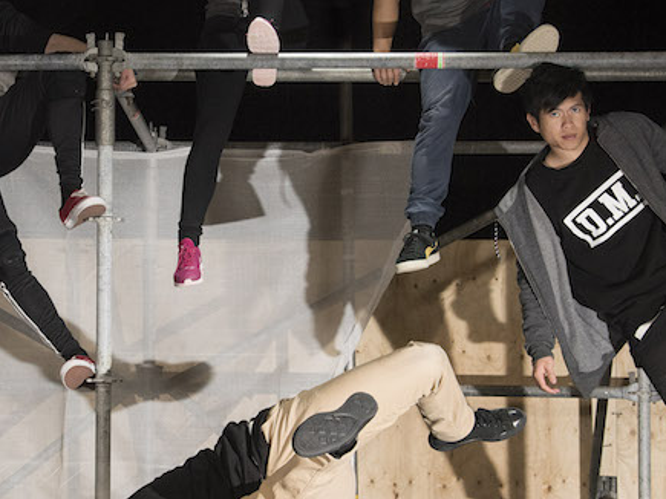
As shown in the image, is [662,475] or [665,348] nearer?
[665,348]

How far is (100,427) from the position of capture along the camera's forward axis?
3234 millimetres

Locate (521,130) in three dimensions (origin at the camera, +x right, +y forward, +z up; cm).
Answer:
(82, 499, 52)

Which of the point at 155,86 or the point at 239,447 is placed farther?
the point at 155,86

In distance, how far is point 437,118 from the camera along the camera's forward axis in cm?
362

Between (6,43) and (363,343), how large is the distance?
5.96 ft

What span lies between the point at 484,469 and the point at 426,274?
810 mm

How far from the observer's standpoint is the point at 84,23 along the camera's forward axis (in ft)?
16.1

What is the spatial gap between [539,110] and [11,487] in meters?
2.16

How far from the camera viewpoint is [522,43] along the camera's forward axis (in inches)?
139

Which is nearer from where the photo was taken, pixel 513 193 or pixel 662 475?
pixel 513 193

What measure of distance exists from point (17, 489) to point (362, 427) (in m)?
1.41

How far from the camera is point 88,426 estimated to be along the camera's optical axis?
3776 mm

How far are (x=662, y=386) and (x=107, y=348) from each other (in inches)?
65.4

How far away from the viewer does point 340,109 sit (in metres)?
4.65

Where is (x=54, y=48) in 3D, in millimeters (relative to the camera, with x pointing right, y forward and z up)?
(-910, 3556, 660)

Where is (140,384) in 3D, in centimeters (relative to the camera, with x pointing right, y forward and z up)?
(-66, 374, -46)

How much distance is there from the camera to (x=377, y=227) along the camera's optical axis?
3847 mm

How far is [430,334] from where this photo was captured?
15.0 ft

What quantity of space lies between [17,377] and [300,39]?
1.53 m

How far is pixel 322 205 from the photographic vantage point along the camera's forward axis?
390 cm
